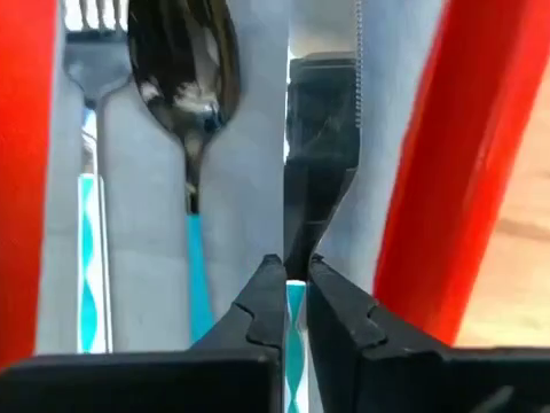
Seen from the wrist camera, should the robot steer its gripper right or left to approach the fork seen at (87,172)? left
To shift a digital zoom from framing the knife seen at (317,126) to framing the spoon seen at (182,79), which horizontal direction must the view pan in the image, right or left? left
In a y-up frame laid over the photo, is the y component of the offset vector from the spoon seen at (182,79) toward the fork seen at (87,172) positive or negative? negative
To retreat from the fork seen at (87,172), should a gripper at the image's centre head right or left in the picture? right
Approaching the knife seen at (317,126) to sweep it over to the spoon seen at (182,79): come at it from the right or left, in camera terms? right
